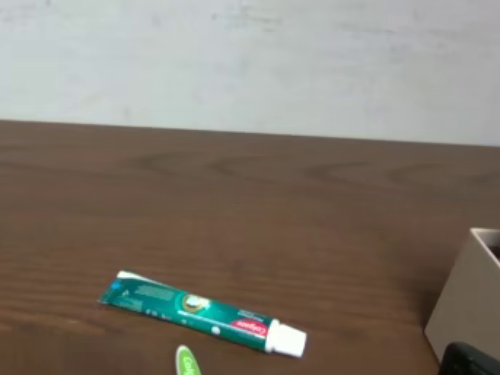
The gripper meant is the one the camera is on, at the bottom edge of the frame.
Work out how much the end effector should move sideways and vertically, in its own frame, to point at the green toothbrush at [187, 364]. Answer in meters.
0.01 m left, then 0.14 m down
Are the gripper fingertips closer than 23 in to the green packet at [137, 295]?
Yes
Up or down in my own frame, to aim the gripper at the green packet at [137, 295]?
Down
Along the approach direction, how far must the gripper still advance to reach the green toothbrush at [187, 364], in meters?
Approx. 0.14 m
